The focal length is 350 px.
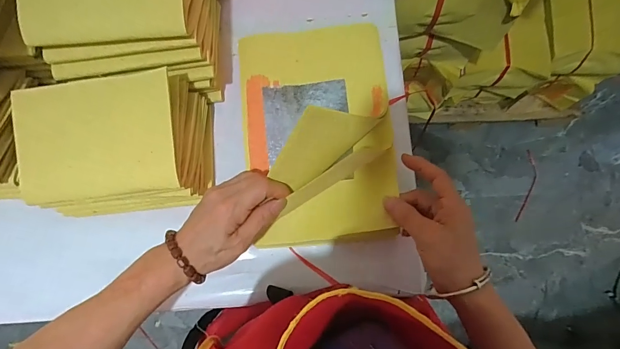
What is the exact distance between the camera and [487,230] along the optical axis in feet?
4.294

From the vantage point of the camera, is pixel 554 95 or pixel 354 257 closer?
pixel 354 257

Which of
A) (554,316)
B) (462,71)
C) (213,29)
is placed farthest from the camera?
(554,316)

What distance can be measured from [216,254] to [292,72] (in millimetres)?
216

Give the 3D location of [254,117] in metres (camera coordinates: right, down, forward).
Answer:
(-0.060, -0.062, 0.385)

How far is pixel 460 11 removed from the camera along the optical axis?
674 millimetres

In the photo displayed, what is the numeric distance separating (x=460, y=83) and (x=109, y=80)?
933 mm

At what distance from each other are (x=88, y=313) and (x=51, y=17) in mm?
266

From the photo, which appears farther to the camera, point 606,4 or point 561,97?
point 561,97

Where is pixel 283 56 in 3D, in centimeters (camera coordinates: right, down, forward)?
(-3.0, -13.4, 40.4)

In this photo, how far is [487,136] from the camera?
4.469 feet

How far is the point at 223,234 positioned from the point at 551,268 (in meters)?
1.399

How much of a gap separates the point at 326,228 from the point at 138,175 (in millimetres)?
190

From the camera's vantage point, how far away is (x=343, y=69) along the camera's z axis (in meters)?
0.397

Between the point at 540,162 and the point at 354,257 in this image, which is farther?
the point at 540,162

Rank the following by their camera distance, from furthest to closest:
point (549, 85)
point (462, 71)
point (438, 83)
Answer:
point (549, 85)
point (438, 83)
point (462, 71)

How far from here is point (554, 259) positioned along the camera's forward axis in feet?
4.217

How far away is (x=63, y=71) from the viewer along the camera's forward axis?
366 mm

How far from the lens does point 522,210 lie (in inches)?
51.57

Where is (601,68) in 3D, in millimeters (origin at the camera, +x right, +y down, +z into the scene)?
(857, -310, 1041)

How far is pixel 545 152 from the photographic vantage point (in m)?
1.352

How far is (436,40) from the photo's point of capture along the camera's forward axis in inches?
34.15

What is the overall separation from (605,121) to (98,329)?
1.691 meters
